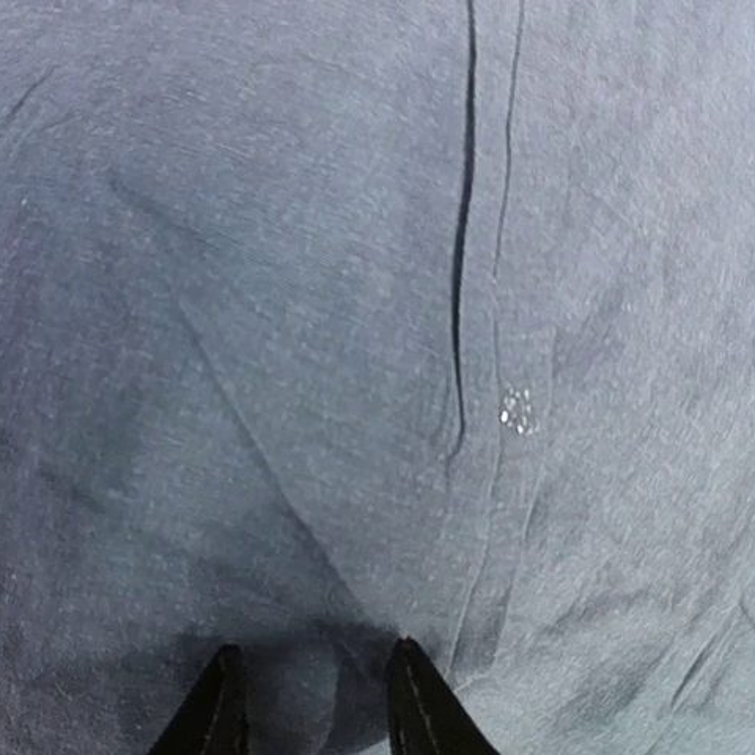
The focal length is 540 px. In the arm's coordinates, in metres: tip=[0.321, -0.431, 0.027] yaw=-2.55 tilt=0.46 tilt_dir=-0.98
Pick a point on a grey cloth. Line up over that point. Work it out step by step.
Grey cloth: pixel (150, 416)
Where the gripper would land: (318, 661)
Error right in the picture ≈ -0.031 m
Error up in the picture ≈ 0.047 m
Picture right, in the arm's axes = (cos(yaw), sin(yaw)) = (cos(-2.55), sin(-2.55)) = (-0.830, -0.558)
Picture up, in the arm's axes = (-sin(yaw), cos(yaw)) = (0.558, -0.830)
Move = error right × picture right + error up × picture up = -0.031 × (-0.830, -0.558) + 0.047 × (0.558, -0.830) = (0.052, -0.022) m
New position = tip + move = (0.321, -0.431) + (0.052, -0.022) = (0.373, -0.453) m
Length of the move = √(0.052² + (-0.022)²) = 0.056 m
Lined up to begin with (within 0.02 m)? 0.056 ≥ 0.02, so no
